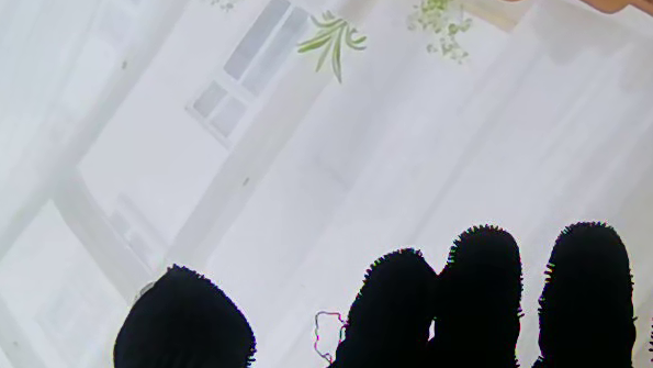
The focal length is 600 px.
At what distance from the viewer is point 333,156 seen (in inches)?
21.15

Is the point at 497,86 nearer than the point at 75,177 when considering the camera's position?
Yes

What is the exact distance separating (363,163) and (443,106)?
8.3 cm

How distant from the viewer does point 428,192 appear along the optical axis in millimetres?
476

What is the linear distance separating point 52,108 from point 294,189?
1.264ft

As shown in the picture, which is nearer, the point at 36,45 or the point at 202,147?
the point at 202,147

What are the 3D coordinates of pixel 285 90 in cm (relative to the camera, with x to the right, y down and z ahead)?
(-3.4, -8.5, 59.4)

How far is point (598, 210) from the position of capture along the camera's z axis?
15.77 inches

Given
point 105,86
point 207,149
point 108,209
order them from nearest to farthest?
point 207,149 → point 108,209 → point 105,86

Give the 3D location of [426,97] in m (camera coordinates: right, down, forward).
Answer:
(0.084, -0.071, 0.502)

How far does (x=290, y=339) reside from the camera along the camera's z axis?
1.669ft

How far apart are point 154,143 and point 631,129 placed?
0.48 m

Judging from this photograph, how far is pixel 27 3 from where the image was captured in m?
0.84

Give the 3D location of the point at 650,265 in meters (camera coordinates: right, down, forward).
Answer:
(0.216, 0.053, 0.369)

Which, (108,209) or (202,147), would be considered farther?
(108,209)

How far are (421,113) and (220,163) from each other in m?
0.21

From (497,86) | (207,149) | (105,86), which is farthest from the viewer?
(105,86)

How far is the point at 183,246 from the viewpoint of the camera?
607 millimetres

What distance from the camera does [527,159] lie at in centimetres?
44.0

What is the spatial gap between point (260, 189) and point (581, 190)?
29.0 cm

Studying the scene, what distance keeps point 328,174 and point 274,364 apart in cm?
16.9

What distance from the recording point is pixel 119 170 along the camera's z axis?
27.35 inches

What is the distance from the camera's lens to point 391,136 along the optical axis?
1.675 ft
